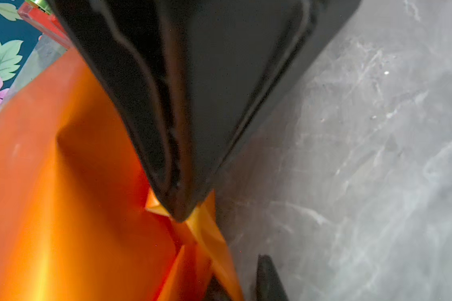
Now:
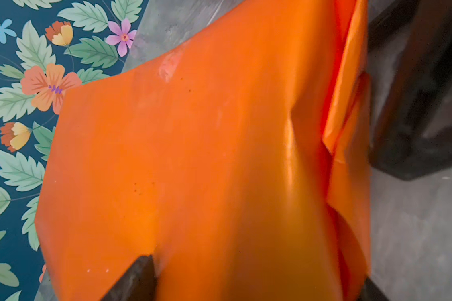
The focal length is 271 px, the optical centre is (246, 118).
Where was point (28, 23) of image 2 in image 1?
out of view
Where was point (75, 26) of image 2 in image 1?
out of view
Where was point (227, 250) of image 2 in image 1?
out of view
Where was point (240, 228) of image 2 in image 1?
out of view
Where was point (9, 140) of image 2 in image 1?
out of view
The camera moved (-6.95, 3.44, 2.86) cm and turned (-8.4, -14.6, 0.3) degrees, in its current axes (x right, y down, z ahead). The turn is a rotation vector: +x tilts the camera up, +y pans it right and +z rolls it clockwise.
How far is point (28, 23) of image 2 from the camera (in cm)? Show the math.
Match in image 1: out of view, so can't triangulate
Depth ≈ 40.0 cm
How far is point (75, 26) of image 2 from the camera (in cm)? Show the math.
Match in image 1: out of view, so can't triangulate
Depth ≈ 43.7 cm
